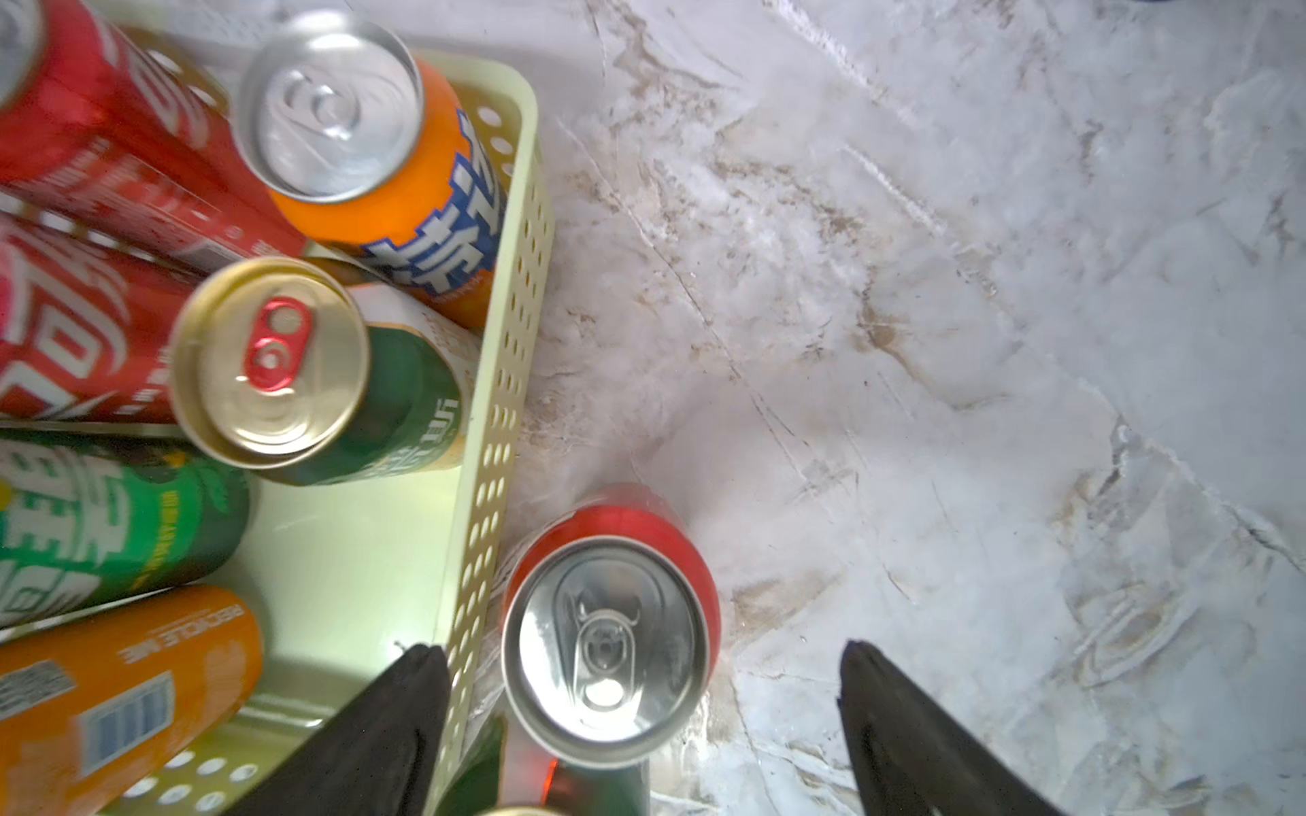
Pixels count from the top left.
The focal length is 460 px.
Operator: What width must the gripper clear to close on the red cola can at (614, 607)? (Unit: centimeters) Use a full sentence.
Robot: To fit around the red cola can at (614, 607), the fingers should spread 6.1 cm.
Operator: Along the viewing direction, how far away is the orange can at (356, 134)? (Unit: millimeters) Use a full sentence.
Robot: The orange can at (356, 134) lies at roughly 131 mm from the camera.
